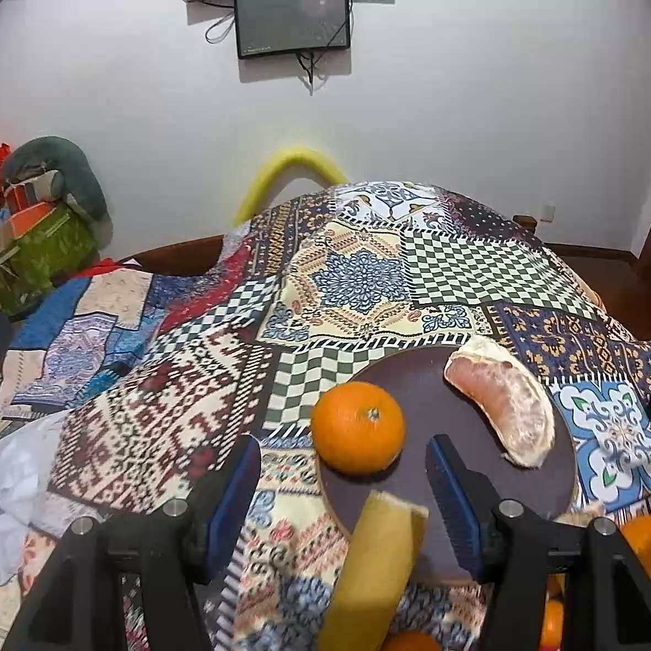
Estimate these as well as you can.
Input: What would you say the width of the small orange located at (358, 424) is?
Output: around 5.9 centimeters
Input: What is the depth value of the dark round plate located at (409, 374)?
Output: around 27.6 centimeters
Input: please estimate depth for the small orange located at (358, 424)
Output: around 20.2 centimeters
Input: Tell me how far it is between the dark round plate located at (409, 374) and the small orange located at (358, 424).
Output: around 9.0 centimeters
